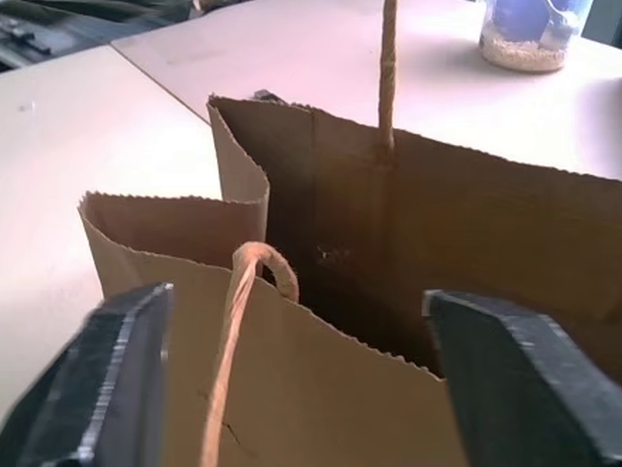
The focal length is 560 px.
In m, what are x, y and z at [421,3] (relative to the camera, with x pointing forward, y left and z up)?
(0.679, -0.130, 0.274)

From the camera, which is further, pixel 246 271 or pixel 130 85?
pixel 130 85

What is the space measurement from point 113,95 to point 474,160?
0.41 metres

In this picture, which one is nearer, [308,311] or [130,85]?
[308,311]

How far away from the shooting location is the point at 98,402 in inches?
2.38

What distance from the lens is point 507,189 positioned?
170 millimetres

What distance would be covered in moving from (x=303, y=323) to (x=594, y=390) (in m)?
0.06

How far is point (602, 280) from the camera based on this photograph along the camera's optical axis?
17.2cm

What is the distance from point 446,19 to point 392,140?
532mm

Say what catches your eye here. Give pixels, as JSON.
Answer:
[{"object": "cord handle", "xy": [223, 383]}]

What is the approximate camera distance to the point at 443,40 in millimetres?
603

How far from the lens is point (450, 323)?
96 millimetres

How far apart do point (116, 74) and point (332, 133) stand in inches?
16.17

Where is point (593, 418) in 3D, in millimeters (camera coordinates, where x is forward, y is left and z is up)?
(64, -31, -21)

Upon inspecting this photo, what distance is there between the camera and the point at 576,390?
0.07 meters

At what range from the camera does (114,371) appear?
65 millimetres

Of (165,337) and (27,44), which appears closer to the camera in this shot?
(165,337)

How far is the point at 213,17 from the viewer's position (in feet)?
2.09
